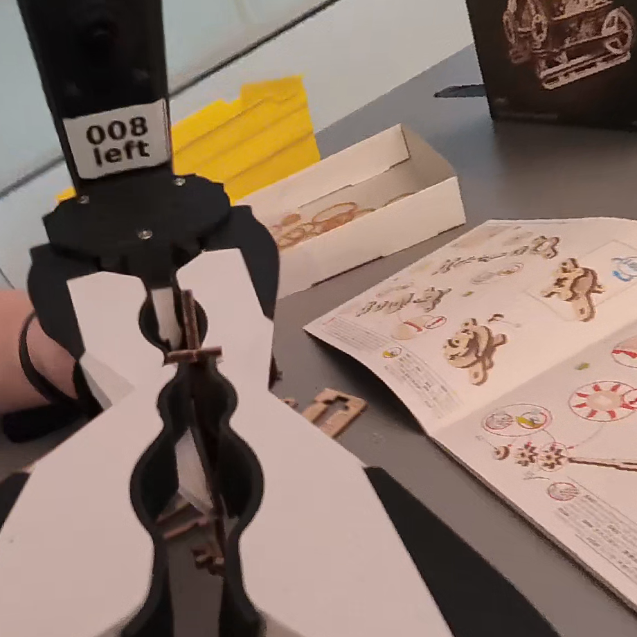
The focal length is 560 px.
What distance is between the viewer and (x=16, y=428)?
388 mm

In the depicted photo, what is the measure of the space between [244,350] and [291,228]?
1.295 feet

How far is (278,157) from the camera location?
0.597 m

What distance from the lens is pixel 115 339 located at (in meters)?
0.165

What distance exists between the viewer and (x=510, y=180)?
45.4 centimetres

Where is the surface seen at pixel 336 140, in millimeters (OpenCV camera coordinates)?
(8, -214, 761)

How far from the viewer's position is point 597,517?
0.195 metres

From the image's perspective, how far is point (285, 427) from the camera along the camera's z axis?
10.4 centimetres

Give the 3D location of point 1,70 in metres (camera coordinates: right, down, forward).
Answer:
(-1.493, -1.133, 2.535)

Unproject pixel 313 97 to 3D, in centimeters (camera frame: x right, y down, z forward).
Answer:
(-8.5, -107.1, 305.9)

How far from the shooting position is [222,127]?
1.839 feet

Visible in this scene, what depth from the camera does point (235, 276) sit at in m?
0.195

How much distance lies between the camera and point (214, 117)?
0.750m
